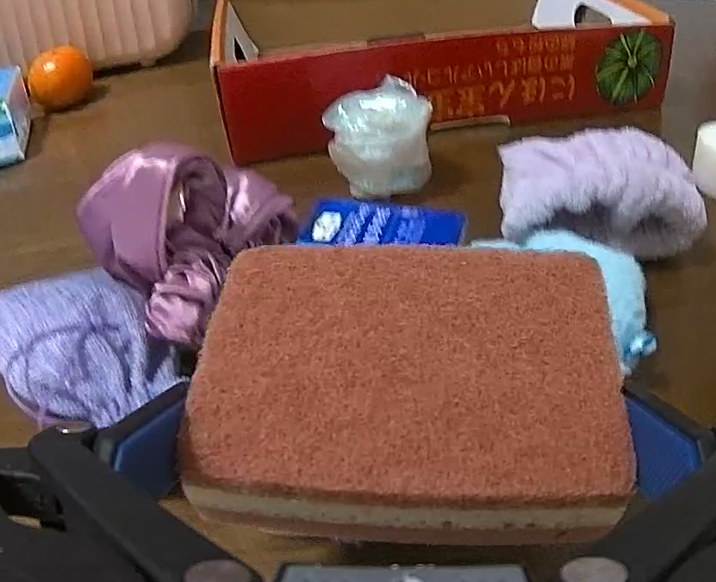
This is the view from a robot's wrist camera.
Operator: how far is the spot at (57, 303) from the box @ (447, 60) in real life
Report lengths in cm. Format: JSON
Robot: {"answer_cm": 27.5}
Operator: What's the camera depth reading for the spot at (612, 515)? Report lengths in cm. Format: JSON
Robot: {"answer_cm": 11.8}
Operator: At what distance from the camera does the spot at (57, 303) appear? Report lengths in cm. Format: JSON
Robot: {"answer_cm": 24.3}
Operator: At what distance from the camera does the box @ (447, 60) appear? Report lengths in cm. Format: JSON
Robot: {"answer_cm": 38.7}
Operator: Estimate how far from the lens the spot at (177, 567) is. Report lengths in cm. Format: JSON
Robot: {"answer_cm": 6.6}
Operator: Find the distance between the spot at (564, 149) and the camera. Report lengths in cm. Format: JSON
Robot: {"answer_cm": 29.3}
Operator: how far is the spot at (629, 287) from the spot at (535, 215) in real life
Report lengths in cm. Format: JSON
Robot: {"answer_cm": 6.2}
